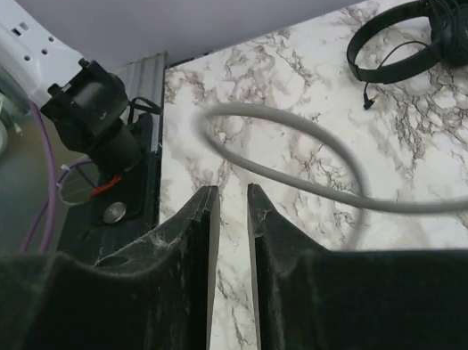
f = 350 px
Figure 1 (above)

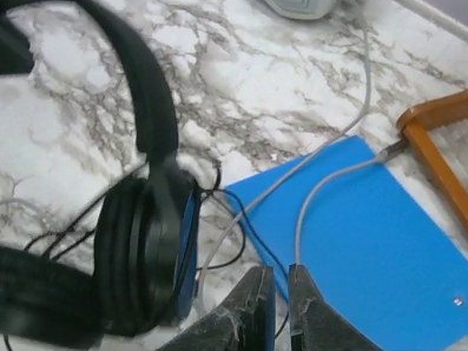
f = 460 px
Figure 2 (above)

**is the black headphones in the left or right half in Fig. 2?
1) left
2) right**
1)

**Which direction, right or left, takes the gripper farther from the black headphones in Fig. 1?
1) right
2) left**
2)

